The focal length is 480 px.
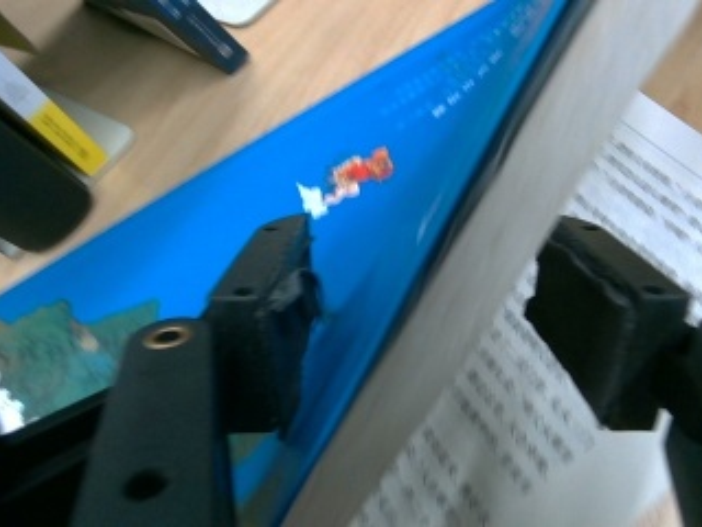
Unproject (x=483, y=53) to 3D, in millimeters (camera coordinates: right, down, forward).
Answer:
(52, -82, 181)

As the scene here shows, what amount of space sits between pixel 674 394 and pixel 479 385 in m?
0.086

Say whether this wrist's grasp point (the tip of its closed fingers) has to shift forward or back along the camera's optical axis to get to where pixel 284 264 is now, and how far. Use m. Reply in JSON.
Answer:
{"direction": "back", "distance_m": 0.022}

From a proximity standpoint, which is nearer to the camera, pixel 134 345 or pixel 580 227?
pixel 134 345

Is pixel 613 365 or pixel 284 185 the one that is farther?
pixel 284 185

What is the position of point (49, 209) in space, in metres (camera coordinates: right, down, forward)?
(-0.130, -0.023, 0.218)

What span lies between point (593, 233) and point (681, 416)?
1.45 inches

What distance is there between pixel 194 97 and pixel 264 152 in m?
0.097

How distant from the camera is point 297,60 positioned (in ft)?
0.844

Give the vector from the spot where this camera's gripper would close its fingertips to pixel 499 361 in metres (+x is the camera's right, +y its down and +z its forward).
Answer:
(0.030, 0.031, 0.045)

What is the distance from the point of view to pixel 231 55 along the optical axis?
0.832 feet

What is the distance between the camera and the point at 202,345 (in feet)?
0.235

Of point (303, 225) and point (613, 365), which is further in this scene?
point (303, 225)

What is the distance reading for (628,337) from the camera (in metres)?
0.071

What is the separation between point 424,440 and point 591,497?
0.166 feet

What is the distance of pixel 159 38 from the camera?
29.7cm

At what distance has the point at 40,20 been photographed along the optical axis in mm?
338

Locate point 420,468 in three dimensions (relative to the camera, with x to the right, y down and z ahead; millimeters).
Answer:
(22, 63, 146)

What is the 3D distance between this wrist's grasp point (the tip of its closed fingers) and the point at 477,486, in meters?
0.073

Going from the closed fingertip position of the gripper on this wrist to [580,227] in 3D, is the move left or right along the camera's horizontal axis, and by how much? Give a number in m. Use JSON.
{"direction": "right", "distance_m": 0.027}

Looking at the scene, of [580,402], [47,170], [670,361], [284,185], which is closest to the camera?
[670,361]

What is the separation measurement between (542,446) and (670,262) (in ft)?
0.258

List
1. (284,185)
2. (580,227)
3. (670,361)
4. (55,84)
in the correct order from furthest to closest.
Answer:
(55,84) > (284,185) > (580,227) > (670,361)

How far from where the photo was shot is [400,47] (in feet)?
0.801

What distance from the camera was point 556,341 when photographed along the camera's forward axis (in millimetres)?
93

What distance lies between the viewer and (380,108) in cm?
18.3

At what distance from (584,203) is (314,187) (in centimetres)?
10.2
